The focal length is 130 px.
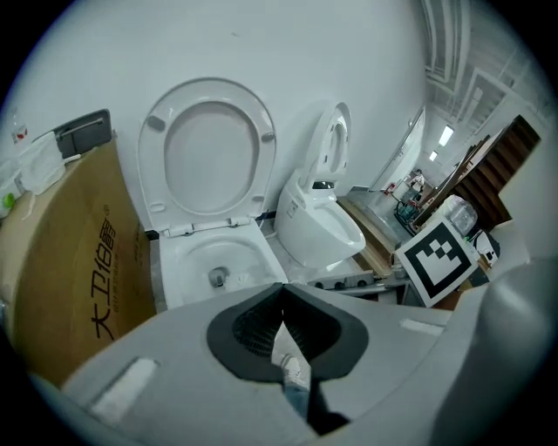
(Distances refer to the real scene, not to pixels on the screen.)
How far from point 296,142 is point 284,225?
0.539m

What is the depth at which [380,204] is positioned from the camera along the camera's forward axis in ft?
7.347

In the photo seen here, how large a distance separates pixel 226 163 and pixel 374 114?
1.465m

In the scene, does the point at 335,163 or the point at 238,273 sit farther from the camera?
the point at 335,163

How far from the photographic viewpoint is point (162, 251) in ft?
1.024

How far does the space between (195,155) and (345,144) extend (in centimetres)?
88.1

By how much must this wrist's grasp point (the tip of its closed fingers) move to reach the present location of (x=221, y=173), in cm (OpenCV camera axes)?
(-16.7, -18.2, 22.0)

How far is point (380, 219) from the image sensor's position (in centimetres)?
153.1

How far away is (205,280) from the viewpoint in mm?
453

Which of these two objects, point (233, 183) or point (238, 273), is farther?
point (238, 273)

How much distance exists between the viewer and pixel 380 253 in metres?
1.238

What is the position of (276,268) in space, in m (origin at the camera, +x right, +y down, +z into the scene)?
(-0.009, 0.159, 0.422)

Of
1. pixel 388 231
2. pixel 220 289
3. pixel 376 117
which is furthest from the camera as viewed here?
pixel 388 231

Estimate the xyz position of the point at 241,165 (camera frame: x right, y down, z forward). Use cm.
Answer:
(-10.8, -15.5, 34.7)

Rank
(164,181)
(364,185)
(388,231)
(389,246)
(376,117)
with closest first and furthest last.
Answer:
(164,181), (376,117), (389,246), (388,231), (364,185)

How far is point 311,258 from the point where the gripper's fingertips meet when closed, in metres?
0.784

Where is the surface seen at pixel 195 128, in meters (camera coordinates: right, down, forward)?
(-0.183, -0.203, 0.224)

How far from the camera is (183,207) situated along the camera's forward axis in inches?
12.02

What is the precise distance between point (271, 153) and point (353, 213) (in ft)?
4.788

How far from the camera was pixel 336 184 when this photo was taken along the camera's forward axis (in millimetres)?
929

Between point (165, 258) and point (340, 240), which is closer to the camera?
point (165, 258)

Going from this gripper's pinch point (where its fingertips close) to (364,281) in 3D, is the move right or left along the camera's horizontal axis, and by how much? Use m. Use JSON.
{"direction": "right", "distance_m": 0.103}

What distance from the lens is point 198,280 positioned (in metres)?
0.419

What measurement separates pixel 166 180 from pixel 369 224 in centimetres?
182.3

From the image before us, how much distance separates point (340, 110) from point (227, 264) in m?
1.025

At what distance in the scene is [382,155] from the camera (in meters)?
1.603

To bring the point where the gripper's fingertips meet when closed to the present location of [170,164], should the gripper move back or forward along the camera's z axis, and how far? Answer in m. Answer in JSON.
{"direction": "forward", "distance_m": 0.126}
